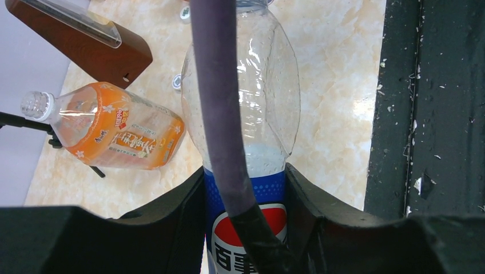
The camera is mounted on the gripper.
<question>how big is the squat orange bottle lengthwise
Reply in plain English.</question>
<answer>My estimate is 7.6 inches.</answer>
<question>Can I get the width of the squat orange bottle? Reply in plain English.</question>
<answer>Something like 4.0 inches.</answer>
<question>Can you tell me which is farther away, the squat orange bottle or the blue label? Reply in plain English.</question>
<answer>The squat orange bottle is further away.</answer>
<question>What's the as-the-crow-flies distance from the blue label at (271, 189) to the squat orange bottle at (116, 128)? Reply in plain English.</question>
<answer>About 10.1 inches.</answer>
